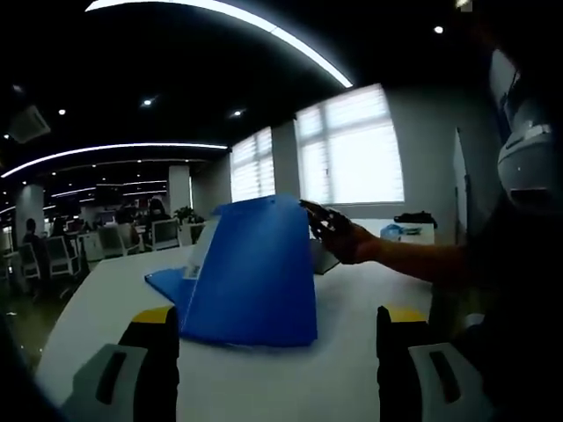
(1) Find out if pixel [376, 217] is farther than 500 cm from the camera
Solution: no
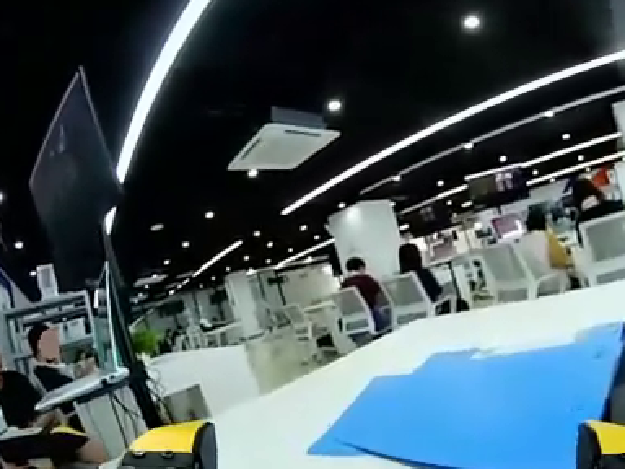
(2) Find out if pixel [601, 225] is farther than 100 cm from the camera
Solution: yes
